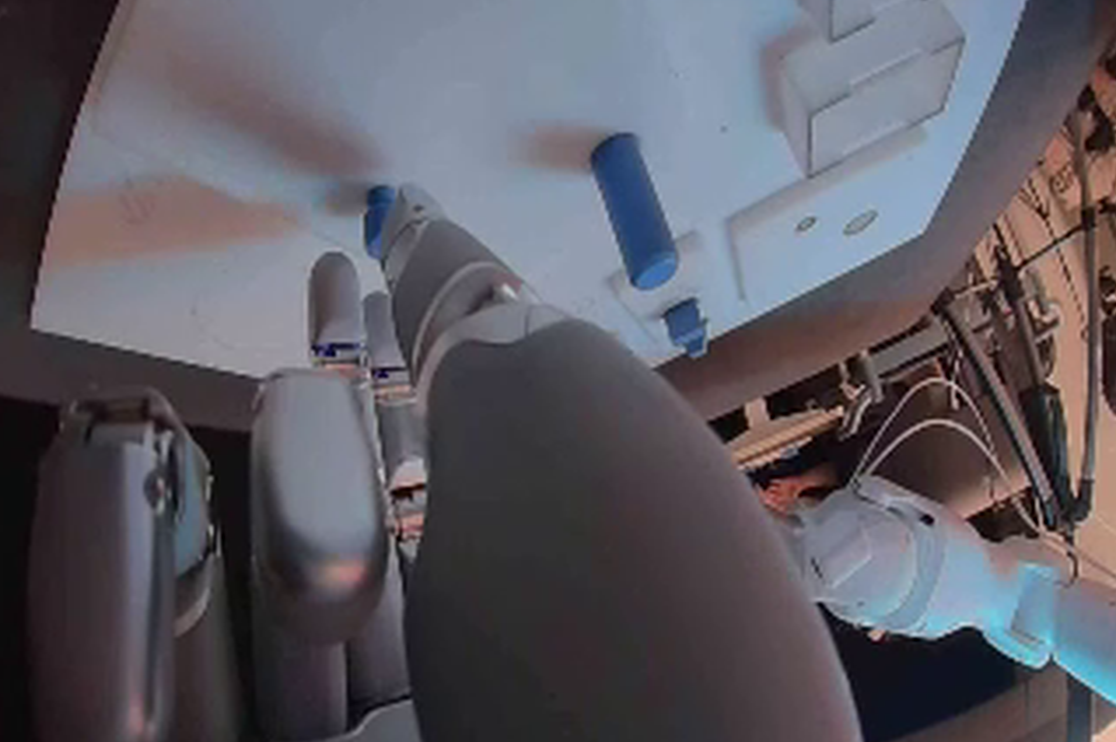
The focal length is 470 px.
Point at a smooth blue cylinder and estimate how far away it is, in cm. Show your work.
Location: (620, 169)
Edges: (611, 139), (660, 285)
Size in pixels = sqrt((660 - 611)^2 + (285 - 139)^2) = 154 px
Real size ≈ 4.0 cm
Depth = focal length * real size / size in pixels = 470 * 4.0 / 154 = 12.2 cm
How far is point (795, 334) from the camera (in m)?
0.415
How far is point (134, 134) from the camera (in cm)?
9.5
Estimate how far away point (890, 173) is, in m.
0.183
